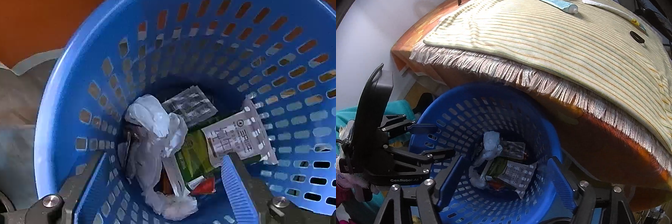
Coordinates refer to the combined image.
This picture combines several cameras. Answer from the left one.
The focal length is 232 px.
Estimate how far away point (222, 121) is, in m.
0.30
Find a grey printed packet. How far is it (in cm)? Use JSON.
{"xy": [191, 102], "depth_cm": 33.1}
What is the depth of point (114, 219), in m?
0.16
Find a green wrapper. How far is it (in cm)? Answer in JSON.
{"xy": [193, 160], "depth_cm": 29.4}
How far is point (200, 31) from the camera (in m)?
0.20
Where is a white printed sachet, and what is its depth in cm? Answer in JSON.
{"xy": [238, 137], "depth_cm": 28.6}
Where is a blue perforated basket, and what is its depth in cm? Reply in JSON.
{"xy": [332, 123], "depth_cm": 18.4}
